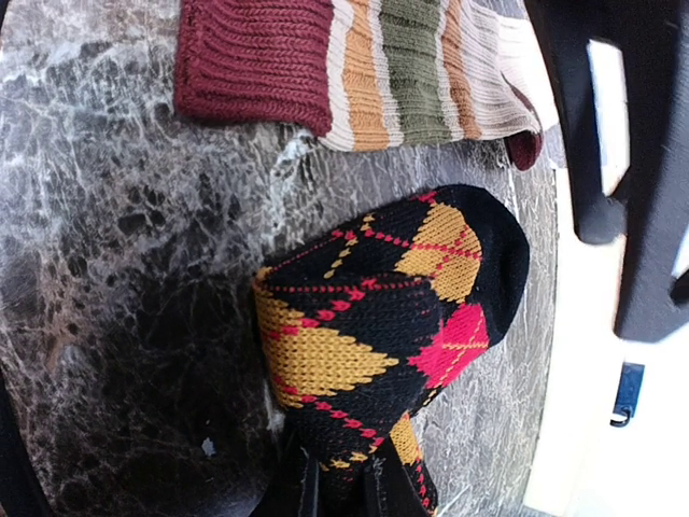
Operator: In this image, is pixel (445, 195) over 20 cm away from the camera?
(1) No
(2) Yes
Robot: 1
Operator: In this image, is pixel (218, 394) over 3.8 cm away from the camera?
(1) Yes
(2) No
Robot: 1
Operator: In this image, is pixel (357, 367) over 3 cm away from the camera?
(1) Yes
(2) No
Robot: 1
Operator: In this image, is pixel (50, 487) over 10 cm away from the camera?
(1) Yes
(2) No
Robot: 2
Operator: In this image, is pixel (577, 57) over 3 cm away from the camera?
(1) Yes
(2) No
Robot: 1
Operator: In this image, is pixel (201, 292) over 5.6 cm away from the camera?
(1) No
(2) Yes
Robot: 2
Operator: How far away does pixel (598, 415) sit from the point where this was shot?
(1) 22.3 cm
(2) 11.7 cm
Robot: 1
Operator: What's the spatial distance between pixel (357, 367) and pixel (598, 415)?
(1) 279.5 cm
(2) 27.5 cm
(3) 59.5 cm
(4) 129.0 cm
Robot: 2
